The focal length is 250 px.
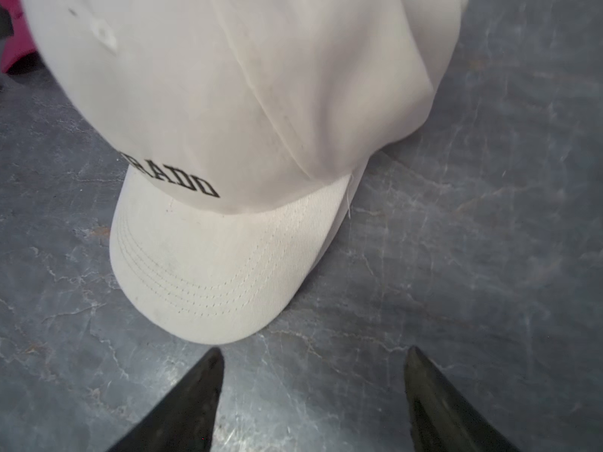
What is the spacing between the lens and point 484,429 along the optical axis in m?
0.060

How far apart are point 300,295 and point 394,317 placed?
0.057 m

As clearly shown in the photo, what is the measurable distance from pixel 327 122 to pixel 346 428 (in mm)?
142

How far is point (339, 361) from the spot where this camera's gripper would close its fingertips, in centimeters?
5.6

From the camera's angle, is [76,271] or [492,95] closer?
[492,95]

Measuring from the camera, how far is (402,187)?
166mm

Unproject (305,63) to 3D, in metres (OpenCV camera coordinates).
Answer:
(0.002, -0.052, 0.085)

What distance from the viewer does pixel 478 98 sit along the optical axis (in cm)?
17.3

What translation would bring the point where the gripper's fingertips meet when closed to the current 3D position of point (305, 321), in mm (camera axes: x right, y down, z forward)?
(-1, 5, 59)

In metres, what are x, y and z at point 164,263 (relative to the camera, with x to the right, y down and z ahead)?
(-0.089, 0.023, 0.171)

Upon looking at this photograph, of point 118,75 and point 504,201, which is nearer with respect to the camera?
point 118,75

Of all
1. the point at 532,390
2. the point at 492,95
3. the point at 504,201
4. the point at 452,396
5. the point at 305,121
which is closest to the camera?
the point at 452,396

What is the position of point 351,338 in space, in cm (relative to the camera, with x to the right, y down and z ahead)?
(2.9, 6.0, 14.6)

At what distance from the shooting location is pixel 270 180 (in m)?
0.122

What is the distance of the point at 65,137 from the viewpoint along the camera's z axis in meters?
0.265

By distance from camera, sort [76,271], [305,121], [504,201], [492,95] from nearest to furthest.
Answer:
1. [305,121]
2. [504,201]
3. [492,95]
4. [76,271]

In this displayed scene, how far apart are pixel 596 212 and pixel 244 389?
22.2cm

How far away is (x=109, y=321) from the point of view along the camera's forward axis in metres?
0.187

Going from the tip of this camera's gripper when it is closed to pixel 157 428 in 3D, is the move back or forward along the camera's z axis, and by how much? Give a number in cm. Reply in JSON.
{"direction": "back", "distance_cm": 3.4}

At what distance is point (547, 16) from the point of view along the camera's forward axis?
0.180 meters

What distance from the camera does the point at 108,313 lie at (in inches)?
7.45

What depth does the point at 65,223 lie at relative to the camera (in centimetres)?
22.7

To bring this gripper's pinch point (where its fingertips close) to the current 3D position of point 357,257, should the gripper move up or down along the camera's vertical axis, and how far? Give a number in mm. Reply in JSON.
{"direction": "up", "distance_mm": 30}

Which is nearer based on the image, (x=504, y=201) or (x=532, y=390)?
(x=532, y=390)

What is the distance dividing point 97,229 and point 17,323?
0.274 ft

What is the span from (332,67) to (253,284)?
113 mm

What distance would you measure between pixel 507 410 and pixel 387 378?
0.184 ft
